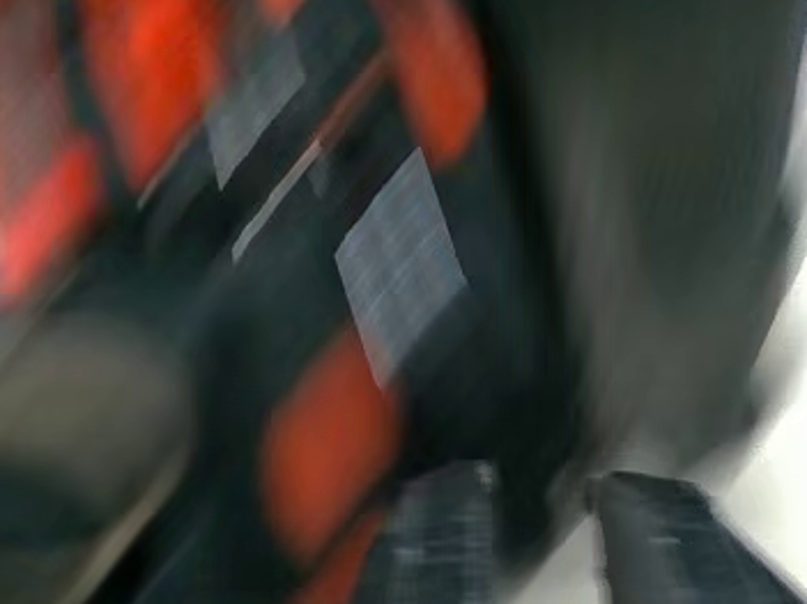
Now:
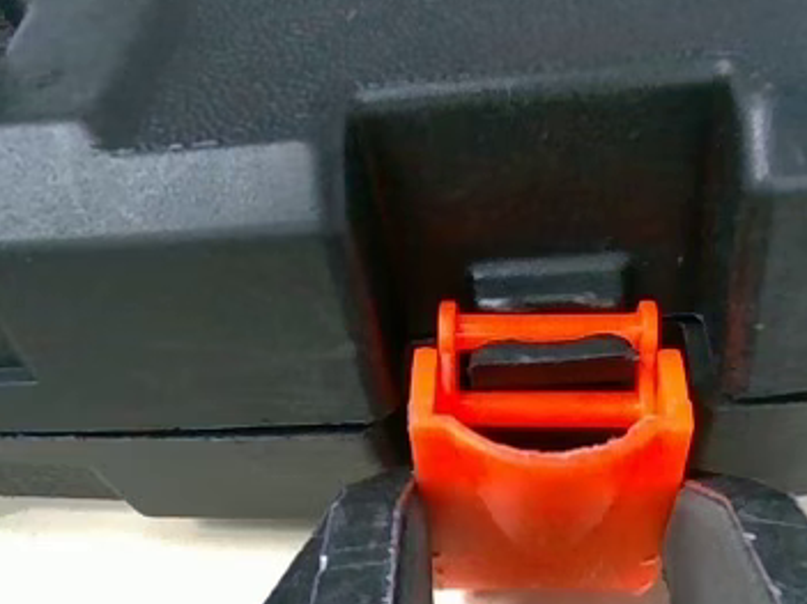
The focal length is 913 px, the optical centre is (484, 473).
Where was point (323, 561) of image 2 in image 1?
on the gripper
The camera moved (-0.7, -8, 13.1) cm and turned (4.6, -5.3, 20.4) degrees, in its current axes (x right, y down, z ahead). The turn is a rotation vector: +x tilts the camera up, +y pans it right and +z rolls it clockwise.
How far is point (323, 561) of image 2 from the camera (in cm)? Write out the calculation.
In image 1: it moves with the camera, so can't triangulate
Depth: about 8.0 cm
